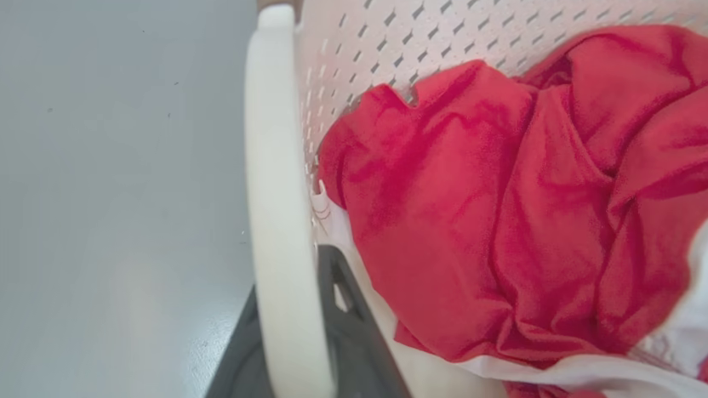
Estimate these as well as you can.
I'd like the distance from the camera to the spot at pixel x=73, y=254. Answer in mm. 213 millimeters
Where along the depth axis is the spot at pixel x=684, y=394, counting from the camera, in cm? 14.2 centimeters
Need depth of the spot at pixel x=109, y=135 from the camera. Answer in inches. 8.9 inches
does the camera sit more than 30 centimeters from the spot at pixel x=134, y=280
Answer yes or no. no
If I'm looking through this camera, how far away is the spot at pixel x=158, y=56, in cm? 23.6 centimeters
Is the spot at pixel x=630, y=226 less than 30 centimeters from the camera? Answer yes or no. yes
